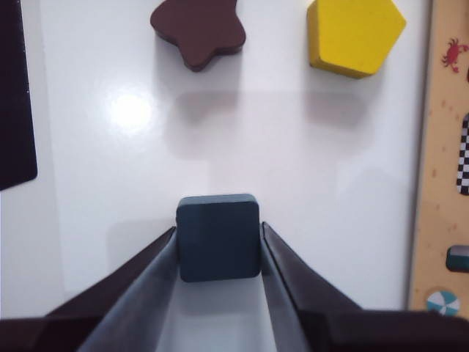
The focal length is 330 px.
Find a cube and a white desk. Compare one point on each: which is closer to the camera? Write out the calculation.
Cube: at (218, 236), depth ≈ 11.8 cm
White desk: at (111, 184), depth ≈ 14.4 cm
Compare the depths: 11.8 < 14.4
Answer: cube
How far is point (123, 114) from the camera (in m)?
0.14
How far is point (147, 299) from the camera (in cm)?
8.4
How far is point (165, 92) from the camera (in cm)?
14.1
